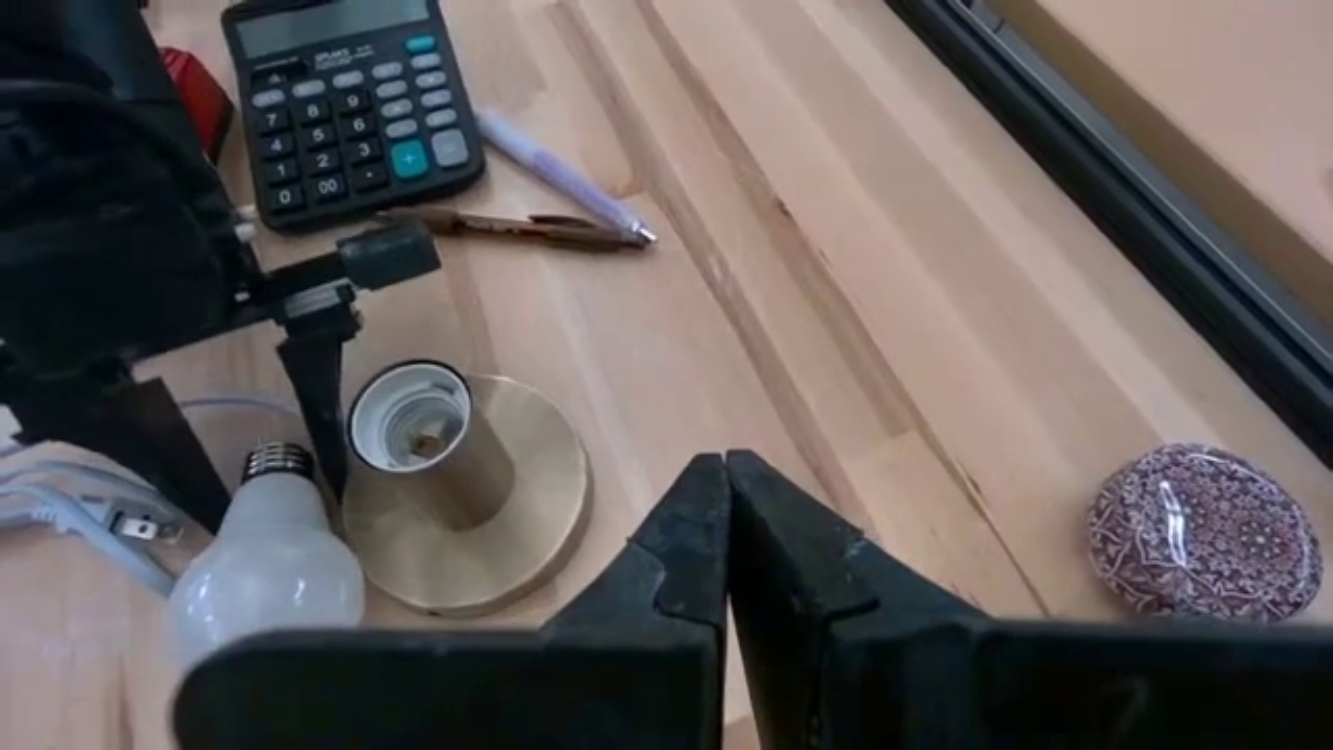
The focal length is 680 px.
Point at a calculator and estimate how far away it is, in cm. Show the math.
Position in the image: (363, 138)
Edge pixels: (243, 122), (460, 81)
Apparent size = sqrt((460 - 243)**2 + (122 - 81)**2) = 221 px
Physical size ~ 11.9 cm
Depth = focal length * physical size / apparent size = 680 * 11.9 / 221 = 36.6 cm
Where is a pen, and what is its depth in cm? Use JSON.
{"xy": [507, 138], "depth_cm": 37.2}
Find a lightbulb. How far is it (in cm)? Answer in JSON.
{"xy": [275, 580], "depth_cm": 22.3}
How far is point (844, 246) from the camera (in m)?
0.340
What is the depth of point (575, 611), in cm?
6.2
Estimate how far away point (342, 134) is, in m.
0.360
